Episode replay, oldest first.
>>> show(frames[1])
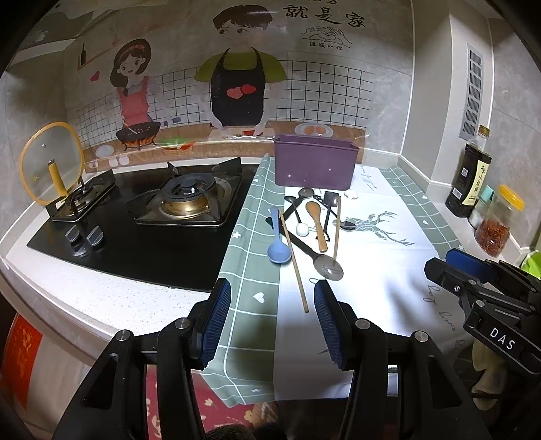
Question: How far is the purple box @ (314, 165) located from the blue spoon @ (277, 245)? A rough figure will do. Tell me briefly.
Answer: About 221 mm apart.

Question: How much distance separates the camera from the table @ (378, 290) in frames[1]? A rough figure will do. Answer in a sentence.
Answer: That's 250 mm.

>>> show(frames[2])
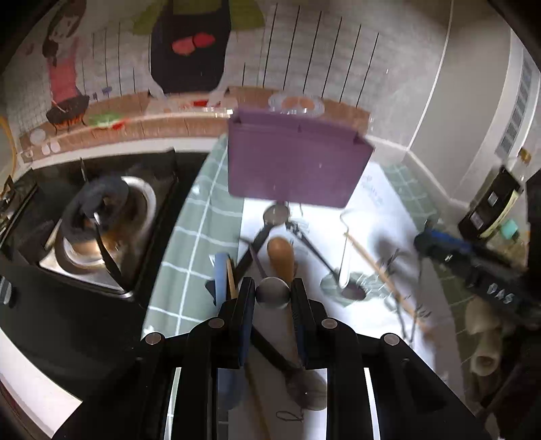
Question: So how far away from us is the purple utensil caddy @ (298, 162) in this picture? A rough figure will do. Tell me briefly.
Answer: 244 mm.

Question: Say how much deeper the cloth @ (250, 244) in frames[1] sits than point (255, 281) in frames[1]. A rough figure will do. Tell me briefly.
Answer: Estimated 50 mm.

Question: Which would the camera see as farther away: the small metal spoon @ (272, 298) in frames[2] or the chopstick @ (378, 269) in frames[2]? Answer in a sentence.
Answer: I think the chopstick.

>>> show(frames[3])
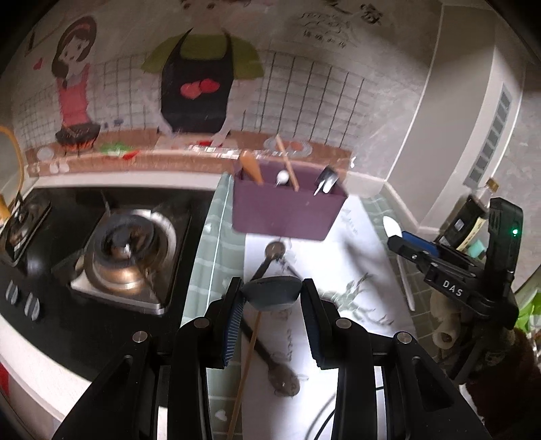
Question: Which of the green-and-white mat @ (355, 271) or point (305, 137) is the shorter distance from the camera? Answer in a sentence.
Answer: The green-and-white mat @ (355, 271) is closer.

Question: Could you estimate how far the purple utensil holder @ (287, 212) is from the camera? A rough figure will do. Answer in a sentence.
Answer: The purple utensil holder @ (287, 212) sits about 338 mm away.

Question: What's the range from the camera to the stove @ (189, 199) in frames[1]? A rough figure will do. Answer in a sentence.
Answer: The camera is 370 mm from the stove @ (189, 199) in frames[1].

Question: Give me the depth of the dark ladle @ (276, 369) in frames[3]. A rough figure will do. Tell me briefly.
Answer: Around 217 mm.

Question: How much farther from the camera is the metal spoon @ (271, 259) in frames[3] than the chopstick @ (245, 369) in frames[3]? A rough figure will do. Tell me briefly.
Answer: By about 132 mm.

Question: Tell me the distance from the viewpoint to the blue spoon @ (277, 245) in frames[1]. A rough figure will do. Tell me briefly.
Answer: 310 mm, roughly.

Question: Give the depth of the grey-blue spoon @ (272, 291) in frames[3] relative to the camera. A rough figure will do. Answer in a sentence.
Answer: The depth is 111 mm.

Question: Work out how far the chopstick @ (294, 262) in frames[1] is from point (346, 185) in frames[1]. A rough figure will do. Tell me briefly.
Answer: Estimated: 260 mm.

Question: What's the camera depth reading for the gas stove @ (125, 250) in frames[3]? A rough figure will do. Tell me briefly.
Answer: Around 258 mm.

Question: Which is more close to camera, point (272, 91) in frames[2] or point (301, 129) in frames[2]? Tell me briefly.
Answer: Point (301, 129) in frames[2].

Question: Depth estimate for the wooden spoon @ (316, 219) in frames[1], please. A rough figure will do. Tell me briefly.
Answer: Roughly 372 mm from the viewpoint.

